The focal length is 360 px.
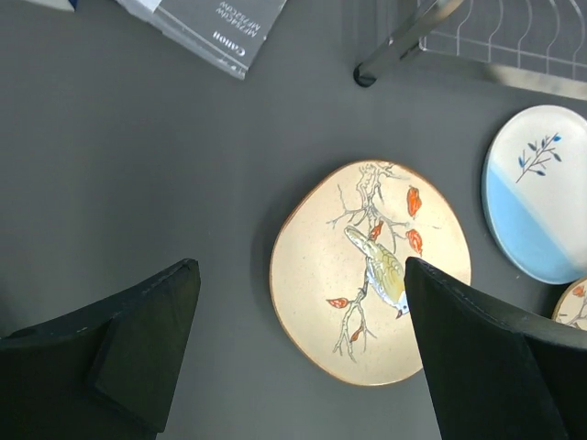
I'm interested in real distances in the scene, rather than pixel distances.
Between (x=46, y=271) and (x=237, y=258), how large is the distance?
0.146 m

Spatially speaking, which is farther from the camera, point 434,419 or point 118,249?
point 434,419

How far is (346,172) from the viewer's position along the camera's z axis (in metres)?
0.324

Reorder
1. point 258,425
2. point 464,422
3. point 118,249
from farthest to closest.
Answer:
point 258,425
point 118,249
point 464,422

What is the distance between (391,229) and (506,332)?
280 millimetres

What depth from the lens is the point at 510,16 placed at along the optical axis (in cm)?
39.4

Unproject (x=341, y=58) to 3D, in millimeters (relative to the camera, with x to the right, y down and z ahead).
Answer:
(43, -163, 357)

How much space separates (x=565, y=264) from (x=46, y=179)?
538 mm

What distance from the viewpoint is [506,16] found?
1.288 ft

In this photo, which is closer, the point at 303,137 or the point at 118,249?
the point at 118,249

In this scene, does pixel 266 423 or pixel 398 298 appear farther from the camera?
pixel 398 298

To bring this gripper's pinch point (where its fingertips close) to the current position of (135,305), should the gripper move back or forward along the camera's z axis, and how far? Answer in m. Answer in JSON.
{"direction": "back", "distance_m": 0.055}

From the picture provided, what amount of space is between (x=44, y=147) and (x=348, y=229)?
0.261 metres

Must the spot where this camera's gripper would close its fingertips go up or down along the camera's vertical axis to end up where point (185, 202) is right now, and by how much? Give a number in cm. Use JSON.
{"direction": "up", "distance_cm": 3.5}

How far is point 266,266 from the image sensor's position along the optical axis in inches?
12.70

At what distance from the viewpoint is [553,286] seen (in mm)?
421

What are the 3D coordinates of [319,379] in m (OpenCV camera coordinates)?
(0.020, 0.147, 0.331)

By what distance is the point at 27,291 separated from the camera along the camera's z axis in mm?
267

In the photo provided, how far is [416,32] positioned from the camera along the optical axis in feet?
0.918

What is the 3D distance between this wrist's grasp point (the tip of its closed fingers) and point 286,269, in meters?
0.162

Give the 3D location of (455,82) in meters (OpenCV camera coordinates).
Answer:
(0.175, -0.154, 0.396)

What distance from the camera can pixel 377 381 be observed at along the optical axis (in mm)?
323

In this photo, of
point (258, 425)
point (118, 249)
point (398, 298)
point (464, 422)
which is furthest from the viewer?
point (398, 298)

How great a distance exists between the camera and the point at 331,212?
330mm

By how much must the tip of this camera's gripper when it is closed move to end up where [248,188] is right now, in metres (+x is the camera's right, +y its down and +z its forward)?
(-0.046, -0.048, 0.172)

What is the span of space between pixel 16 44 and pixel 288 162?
0.232m

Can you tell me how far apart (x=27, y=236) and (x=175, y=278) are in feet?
0.721
